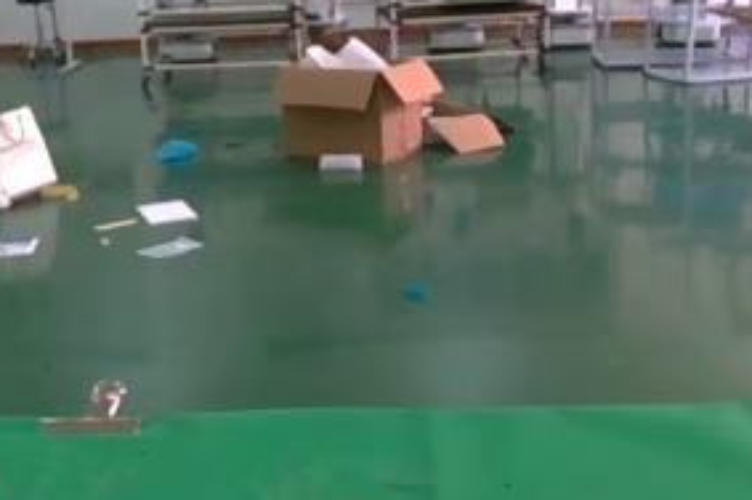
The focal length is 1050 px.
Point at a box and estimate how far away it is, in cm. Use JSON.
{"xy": [338, 110], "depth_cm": 433.4}
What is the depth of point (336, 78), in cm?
427.3
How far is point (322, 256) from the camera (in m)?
3.646
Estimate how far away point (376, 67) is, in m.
4.260
